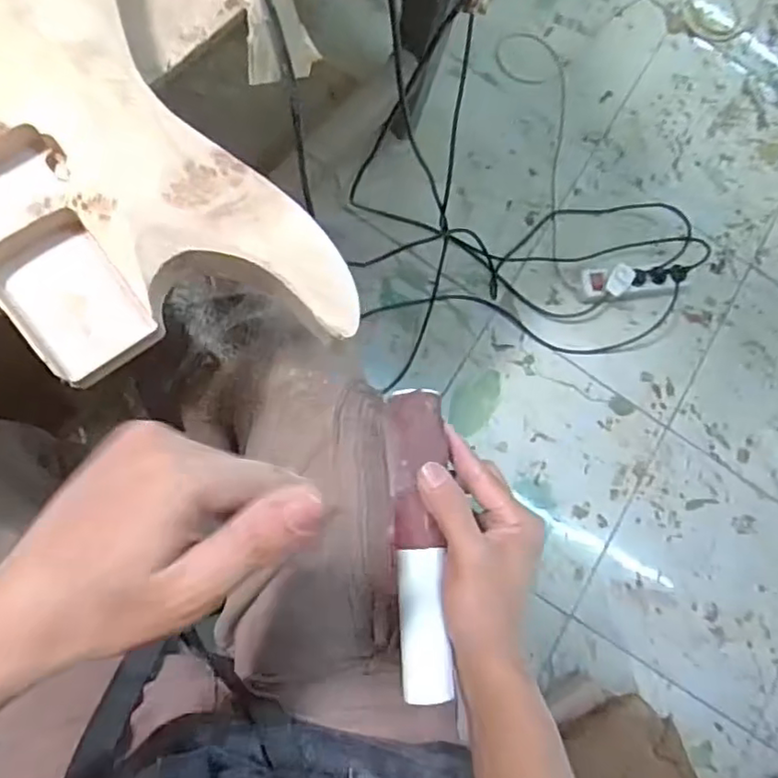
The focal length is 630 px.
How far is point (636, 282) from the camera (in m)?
1.187
